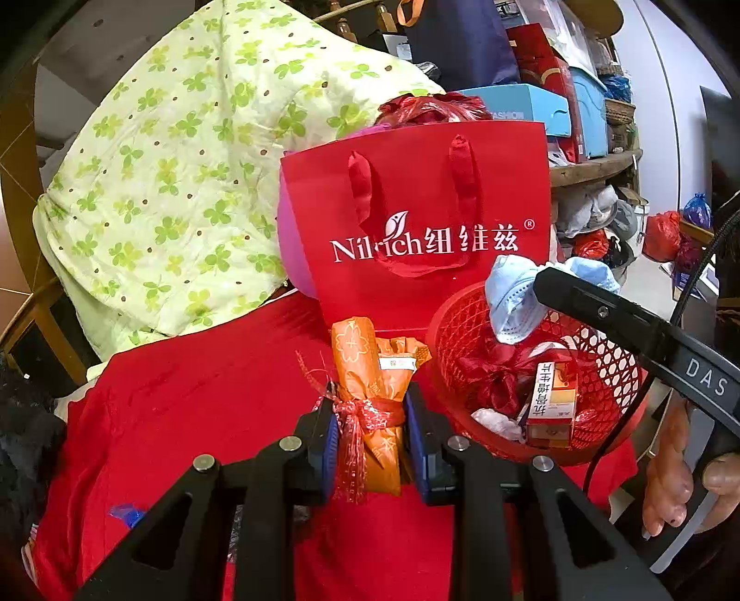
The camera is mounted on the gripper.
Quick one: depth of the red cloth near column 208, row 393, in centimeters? 49.3 centimeters
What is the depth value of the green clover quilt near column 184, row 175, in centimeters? 74.7 centimeters
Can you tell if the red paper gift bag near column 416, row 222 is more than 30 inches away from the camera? No
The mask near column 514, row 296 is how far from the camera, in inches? 5.2 inches
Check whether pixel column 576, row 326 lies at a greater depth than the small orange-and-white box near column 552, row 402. Yes
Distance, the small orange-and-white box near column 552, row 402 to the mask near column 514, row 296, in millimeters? 169 millimeters
